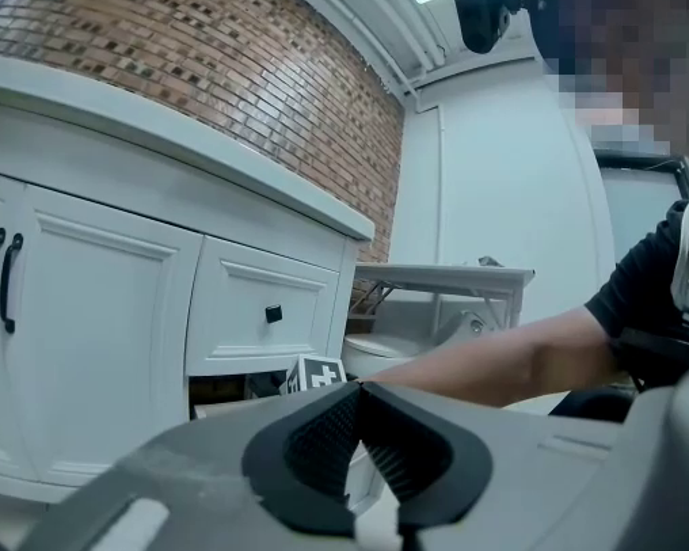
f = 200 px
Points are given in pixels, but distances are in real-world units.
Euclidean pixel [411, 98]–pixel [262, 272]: 2093 millimeters.
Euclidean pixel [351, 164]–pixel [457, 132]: 864 millimeters.
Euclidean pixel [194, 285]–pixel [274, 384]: 431 millimeters.
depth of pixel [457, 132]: 1173 millimeters.
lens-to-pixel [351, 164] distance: 1094 millimeters.
